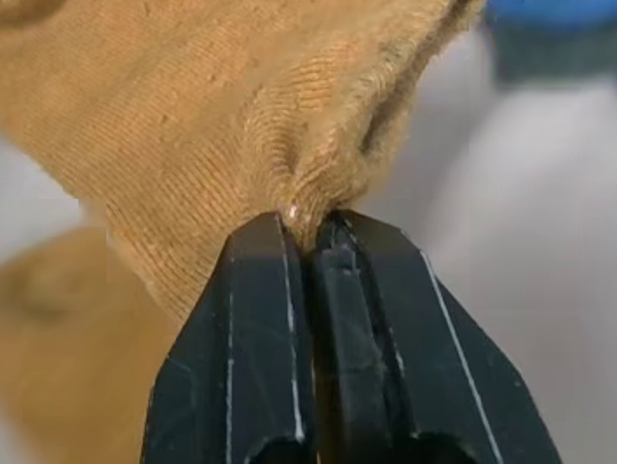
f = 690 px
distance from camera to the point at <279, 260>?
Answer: 0.076 metres from the camera.
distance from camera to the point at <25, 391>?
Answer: 0.191 metres from the camera.
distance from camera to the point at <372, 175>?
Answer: 0.101 metres from the camera.
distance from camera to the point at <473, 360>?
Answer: 0.067 metres from the camera.
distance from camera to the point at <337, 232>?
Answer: 0.085 metres from the camera.
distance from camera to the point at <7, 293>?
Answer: 0.208 metres from the camera.
